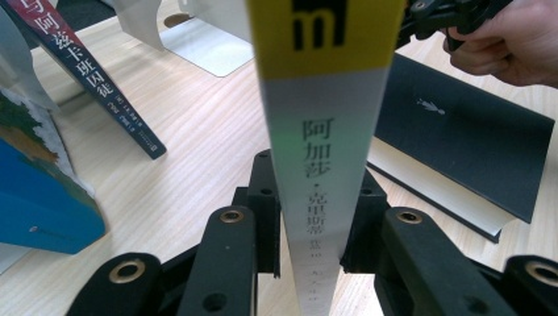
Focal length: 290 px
Which is the more faraway one, pixel (227,170) or pixel (315,281)? Use a full sentence. -> Comparing pixel (227,170) with pixel (315,281), the object at greater depth is pixel (227,170).
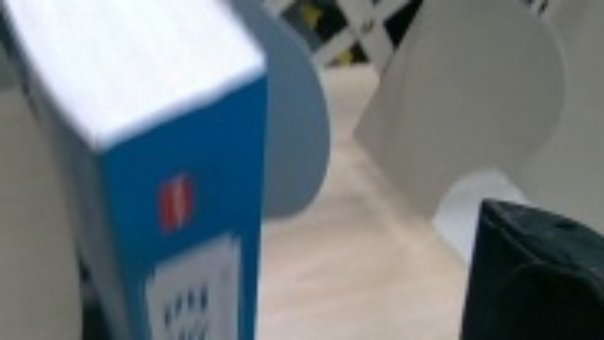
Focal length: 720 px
Which is the more faraway one, pixel (572,160) or pixel (196,338)? Use a full sentence. -> Comparing pixel (572,160) with pixel (196,338), the object at greater depth is pixel (572,160).
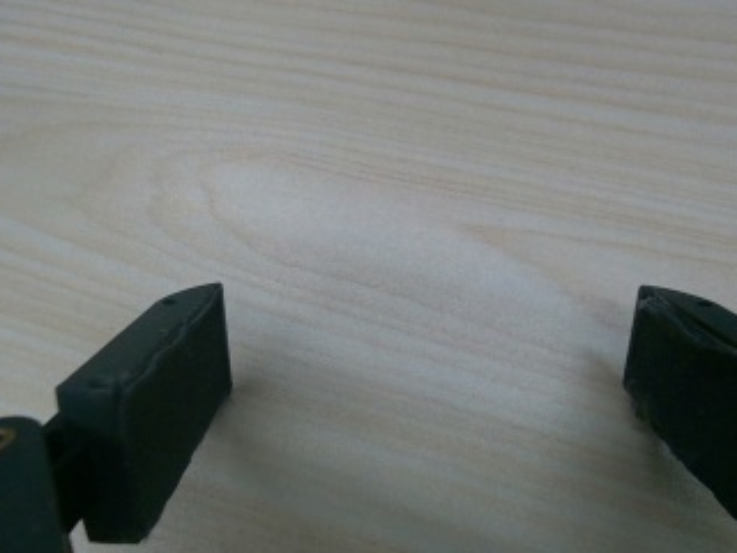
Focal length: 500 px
Which is the more faraway one, pixel (445,457) or pixel (597,97)? Use a full sentence. -> Comparing pixel (445,457) with pixel (597,97), the object at greater depth is pixel (597,97).
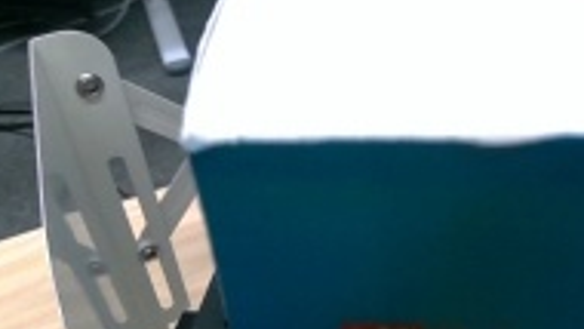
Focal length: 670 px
Which is the more faraway one, pixel (557,275) or pixel (124,238)? Use a full sentence. -> Comparing pixel (557,275) with pixel (124,238), the object at greater depth is pixel (124,238).
